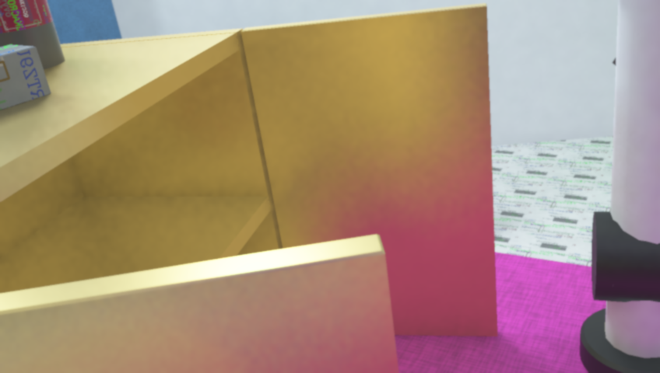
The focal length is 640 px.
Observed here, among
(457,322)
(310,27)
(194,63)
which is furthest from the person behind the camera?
(457,322)

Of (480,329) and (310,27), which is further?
(480,329)

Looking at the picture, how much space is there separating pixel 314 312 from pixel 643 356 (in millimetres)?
554

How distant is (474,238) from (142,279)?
53.9 cm

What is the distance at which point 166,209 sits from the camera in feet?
2.42

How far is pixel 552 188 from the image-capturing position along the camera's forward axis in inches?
104.84

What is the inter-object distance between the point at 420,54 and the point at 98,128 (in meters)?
0.33

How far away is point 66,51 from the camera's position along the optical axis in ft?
2.27

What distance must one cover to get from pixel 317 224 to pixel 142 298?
1.728ft

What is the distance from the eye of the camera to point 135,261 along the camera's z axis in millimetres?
634

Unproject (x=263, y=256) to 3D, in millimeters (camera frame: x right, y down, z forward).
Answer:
(-24, 25, 231)

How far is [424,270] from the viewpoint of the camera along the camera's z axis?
746 mm

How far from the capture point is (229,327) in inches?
9.06

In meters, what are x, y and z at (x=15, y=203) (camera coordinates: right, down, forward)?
(-0.347, 0.019, 0.701)

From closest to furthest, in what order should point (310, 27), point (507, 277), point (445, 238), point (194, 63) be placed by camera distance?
point (194, 63) → point (310, 27) → point (445, 238) → point (507, 277)

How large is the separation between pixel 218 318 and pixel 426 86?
1.537ft

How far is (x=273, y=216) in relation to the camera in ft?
2.45

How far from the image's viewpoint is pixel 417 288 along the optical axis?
2.489 feet

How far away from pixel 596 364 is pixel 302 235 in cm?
35.0

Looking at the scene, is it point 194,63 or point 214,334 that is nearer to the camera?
point 214,334

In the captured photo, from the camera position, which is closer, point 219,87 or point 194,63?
point 194,63

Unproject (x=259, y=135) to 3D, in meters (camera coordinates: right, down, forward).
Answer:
(-0.078, -0.057, 0.710)

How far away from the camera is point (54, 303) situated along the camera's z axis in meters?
0.22
